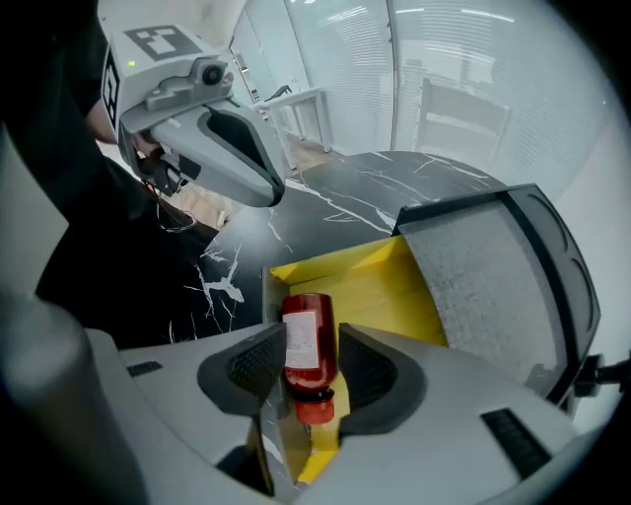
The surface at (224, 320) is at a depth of 17 cm.
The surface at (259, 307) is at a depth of 17 cm.
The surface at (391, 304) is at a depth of 13 cm.
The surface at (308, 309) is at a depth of 12 cm.
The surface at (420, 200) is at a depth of 19 cm.
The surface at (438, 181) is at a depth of 20 cm.
